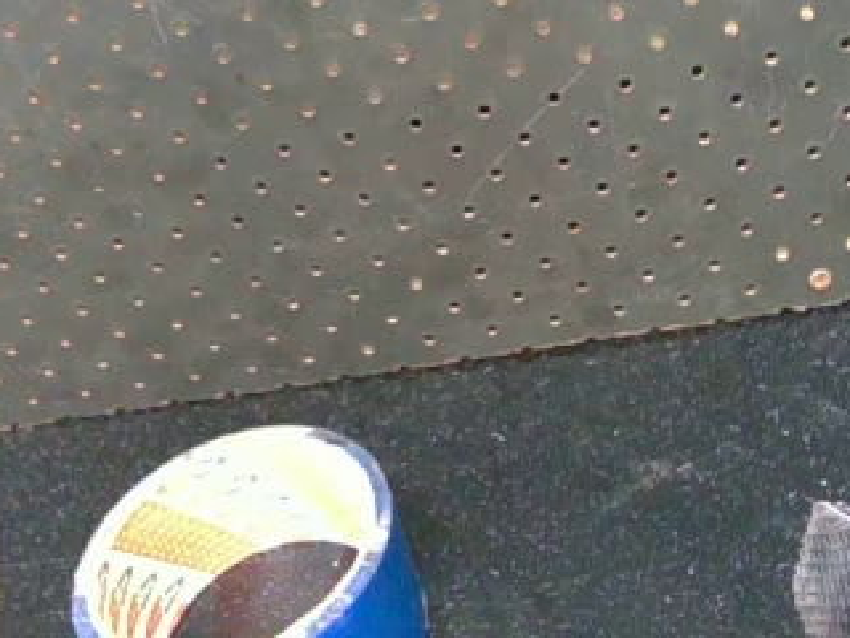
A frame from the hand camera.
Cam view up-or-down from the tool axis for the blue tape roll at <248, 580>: Down.
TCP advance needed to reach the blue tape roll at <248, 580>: 5.1 inches.
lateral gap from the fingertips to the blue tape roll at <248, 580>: 2.1 inches to the left.
